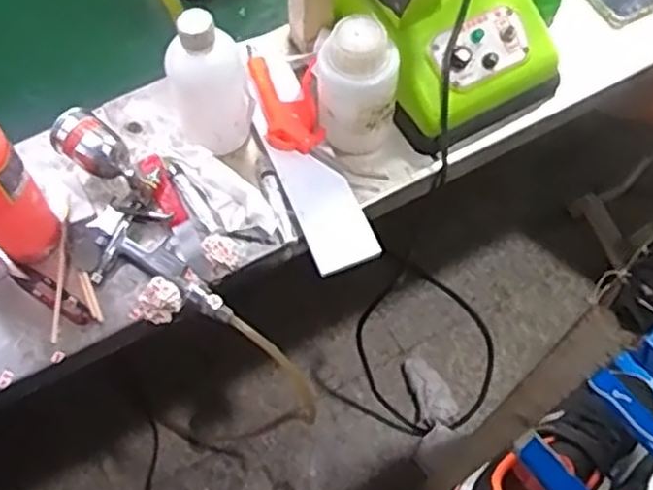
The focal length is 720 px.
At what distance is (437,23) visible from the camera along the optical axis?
2.503 ft

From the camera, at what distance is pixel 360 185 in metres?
0.77

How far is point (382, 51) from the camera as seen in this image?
67.7 cm

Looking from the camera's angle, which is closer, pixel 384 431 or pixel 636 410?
pixel 636 410

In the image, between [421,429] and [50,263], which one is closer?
[50,263]

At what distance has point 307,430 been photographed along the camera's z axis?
139.7 centimetres

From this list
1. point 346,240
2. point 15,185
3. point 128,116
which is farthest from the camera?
point 128,116

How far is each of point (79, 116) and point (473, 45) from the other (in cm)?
41.8

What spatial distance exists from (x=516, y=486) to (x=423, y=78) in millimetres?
434

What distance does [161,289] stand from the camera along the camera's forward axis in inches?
27.16

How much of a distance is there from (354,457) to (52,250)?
0.83 m

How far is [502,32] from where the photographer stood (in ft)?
2.52

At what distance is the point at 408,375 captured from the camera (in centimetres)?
140.8

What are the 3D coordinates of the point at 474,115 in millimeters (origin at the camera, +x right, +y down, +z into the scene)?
(161, -141, 786)

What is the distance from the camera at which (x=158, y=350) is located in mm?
1419

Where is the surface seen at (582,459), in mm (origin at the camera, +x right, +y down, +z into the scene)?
(239, 200, 700)

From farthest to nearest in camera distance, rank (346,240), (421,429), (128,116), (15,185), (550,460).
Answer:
(421,429) > (128,116) > (346,240) > (15,185) > (550,460)

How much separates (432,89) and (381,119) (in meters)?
0.07

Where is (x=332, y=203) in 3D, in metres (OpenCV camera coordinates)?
(0.006, -0.044, 0.748)

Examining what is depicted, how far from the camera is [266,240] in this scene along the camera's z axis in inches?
29.33

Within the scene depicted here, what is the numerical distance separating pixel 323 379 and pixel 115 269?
2.594 ft

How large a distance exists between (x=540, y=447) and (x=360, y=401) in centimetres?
87.6

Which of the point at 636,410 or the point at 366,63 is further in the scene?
the point at 366,63
